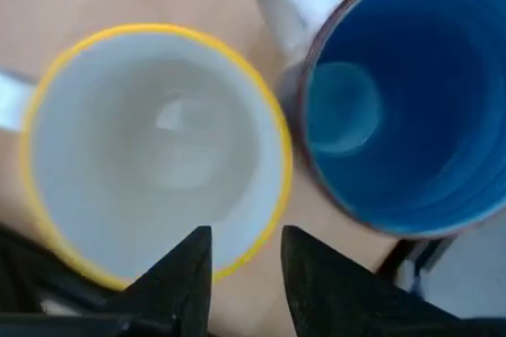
Prompt: Would moving the gripper 3 centimetres in its pointing direction leave it still before the blue mug at (428, 97)? Format: JSON
Response: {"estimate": true}

Prompt: Would moving the gripper 20 centimetres in its pointing direction leave it still before the yellow-rimmed white mug at (157, 148)? Format: JSON
Response: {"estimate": false}

Prompt: Could you tell me how far to the left or right the blue mug at (428, 97) is from the fingers, in cm? Roughly is fine. Format: JSON Use signs: + is right.
Response: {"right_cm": 9}

Prompt: vertical gripper-frame offset to the blue mug at (428, 97), in cm? Roughly is fine. Format: JSON Positive means down.
Response: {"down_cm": -3}

Prompt: Figure out whether the yellow-rimmed white mug at (157, 148) lies left or right of the hand. Format: JSON
Response: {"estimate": "left"}

